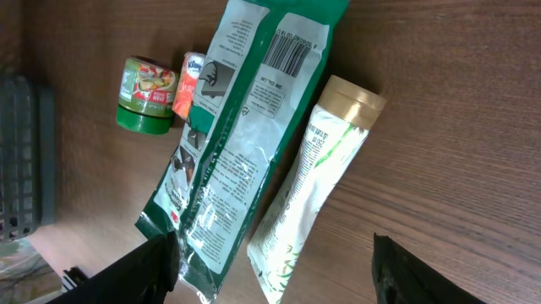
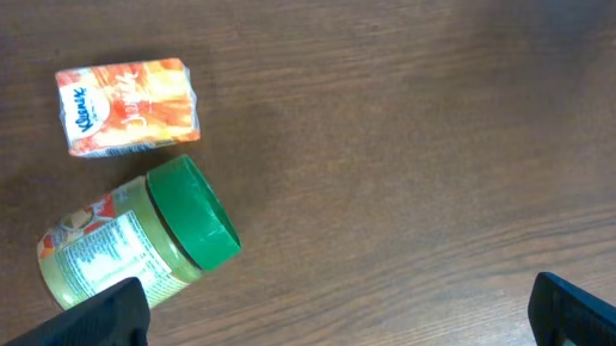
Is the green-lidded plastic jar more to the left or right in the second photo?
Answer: left
